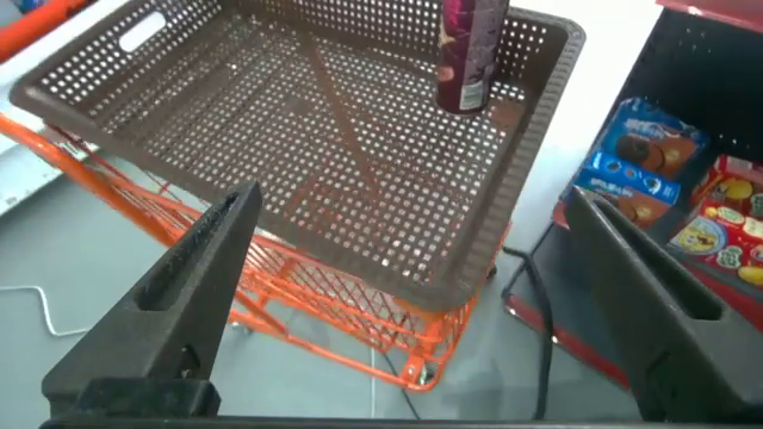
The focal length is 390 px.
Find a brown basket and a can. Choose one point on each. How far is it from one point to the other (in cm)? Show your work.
Brown basket: pixel (274, 91), depth ≈ 50.6 cm
Can: pixel (470, 73), depth ≈ 39.9 cm
Difference across the image ≈ 23.1 cm
Depth difference = 50.6 - 39.9 = 10.7 cm
Straight-line distance = √(difference across the image² + depth difference²) = √(23.1² + 10.7²) = 25.5 cm
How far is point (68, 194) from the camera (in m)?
1.496
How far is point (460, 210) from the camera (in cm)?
39.3
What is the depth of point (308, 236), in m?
0.304
